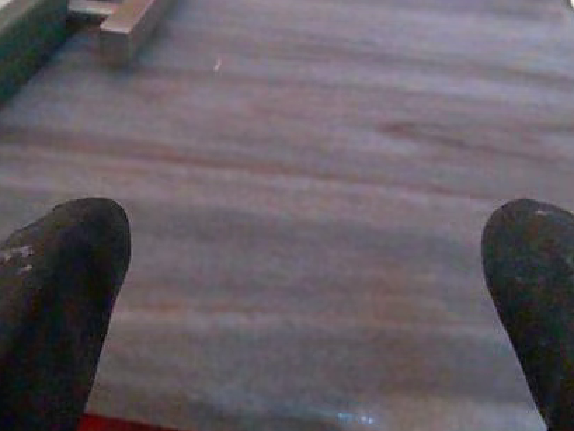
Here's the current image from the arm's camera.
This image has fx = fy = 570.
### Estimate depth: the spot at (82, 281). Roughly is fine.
~8cm

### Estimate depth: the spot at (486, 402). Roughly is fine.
~12cm

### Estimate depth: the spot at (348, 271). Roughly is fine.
~14cm

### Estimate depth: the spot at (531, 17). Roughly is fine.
~31cm

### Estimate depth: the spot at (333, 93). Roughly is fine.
~21cm

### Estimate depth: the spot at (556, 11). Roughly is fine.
~33cm

